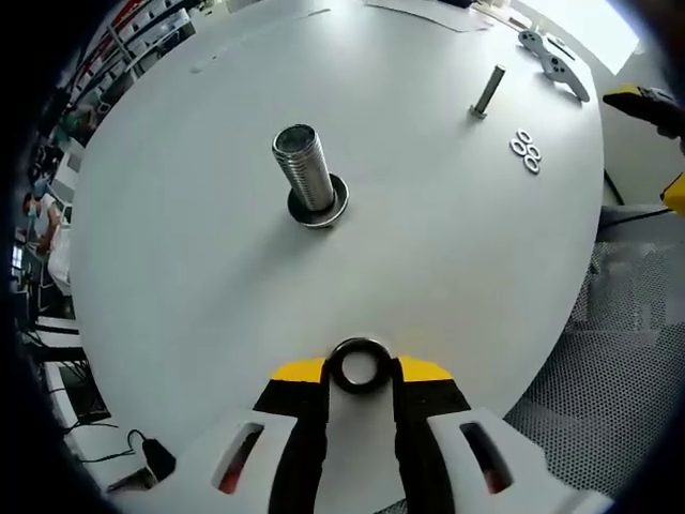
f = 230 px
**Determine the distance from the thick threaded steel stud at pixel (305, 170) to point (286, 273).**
2.7 inches.

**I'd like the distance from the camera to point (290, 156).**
3.0 inches.

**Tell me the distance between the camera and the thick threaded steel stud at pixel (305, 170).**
3.4 inches.

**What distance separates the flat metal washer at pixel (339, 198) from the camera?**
5.0 inches.

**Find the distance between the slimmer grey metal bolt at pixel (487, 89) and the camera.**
5.0 inches.

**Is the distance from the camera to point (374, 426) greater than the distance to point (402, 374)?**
Yes.

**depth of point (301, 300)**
5.2 inches.

